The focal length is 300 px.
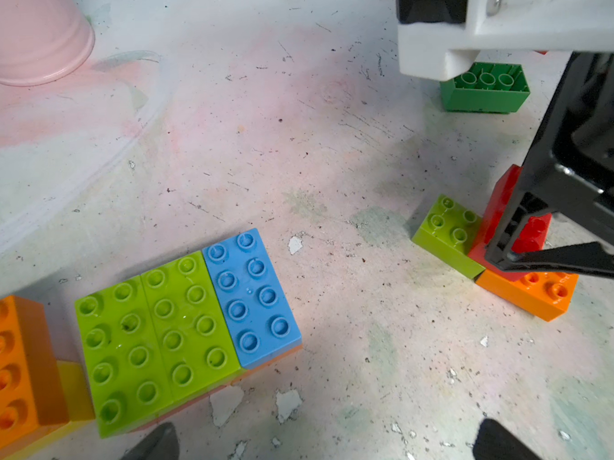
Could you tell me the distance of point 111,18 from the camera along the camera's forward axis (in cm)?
30.6

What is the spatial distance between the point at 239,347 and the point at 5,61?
281 mm

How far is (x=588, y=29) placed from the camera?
8.6 centimetres

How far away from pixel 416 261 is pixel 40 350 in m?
0.21

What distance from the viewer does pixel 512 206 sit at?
129 mm

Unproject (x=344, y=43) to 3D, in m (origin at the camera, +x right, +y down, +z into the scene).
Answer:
(0.036, -0.162, 0.295)

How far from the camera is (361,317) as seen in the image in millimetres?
188

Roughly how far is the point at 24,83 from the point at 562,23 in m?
0.35

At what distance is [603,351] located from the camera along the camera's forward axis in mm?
178

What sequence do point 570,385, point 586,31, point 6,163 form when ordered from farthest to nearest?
point 6,163 → point 570,385 → point 586,31

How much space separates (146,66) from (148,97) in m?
0.03

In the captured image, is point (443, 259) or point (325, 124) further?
point (325, 124)

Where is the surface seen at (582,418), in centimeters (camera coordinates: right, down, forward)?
(16.4, 10.5, 16.2)

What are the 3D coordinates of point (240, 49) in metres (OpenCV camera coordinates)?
(-0.058, -0.151, 0.291)

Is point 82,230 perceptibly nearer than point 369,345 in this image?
No

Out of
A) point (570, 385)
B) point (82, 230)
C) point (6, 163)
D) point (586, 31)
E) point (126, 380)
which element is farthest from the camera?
point (6, 163)

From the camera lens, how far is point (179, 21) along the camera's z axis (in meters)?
0.31

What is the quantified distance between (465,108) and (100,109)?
29.7 centimetres

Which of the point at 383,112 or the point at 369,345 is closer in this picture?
the point at 369,345

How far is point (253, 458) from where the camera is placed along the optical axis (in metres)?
0.16

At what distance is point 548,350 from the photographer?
0.18 meters

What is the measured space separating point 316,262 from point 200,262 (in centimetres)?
7.4

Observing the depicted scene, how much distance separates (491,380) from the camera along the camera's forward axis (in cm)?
17.1
